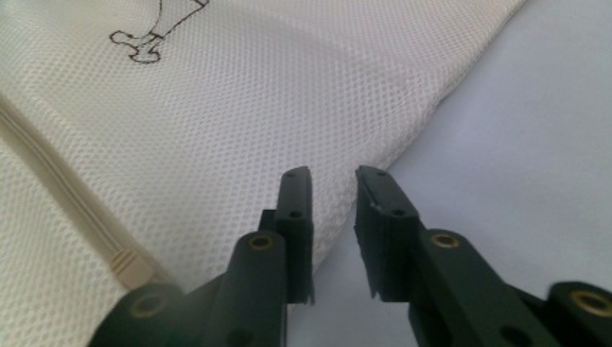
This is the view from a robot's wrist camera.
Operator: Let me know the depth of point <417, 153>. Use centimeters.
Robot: It's about 16.3 centimeters away.
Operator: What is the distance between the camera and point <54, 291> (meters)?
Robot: Depth: 0.099 meters.
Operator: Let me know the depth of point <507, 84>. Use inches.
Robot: Depth: 7.4 inches.
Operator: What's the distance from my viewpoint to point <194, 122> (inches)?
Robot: I'd estimate 6.9 inches.
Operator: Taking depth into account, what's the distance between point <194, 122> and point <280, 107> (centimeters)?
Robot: Approximately 4.9 centimeters.
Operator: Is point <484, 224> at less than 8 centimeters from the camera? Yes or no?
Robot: No
